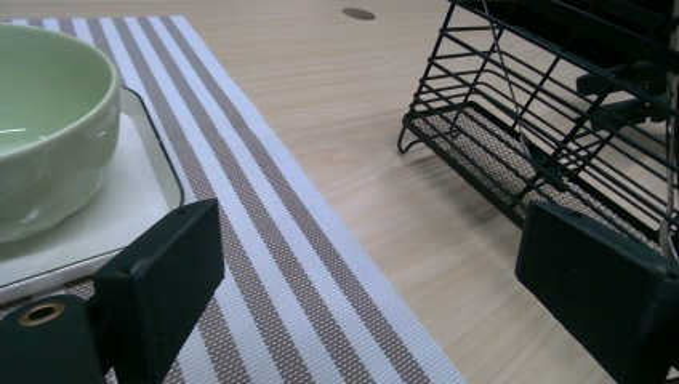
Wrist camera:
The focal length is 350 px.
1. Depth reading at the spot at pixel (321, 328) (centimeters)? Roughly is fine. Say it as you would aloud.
sixteen centimetres
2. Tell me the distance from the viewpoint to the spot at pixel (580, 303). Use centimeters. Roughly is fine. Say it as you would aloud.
eight centimetres
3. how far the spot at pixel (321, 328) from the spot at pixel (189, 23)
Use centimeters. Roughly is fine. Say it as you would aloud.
thirty-seven centimetres
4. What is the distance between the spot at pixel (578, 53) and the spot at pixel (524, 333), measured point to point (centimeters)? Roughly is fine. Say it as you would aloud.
one hundred thirty-nine centimetres
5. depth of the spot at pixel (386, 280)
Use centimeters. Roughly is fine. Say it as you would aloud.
nineteen centimetres
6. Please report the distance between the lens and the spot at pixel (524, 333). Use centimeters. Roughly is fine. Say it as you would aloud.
eighteen centimetres
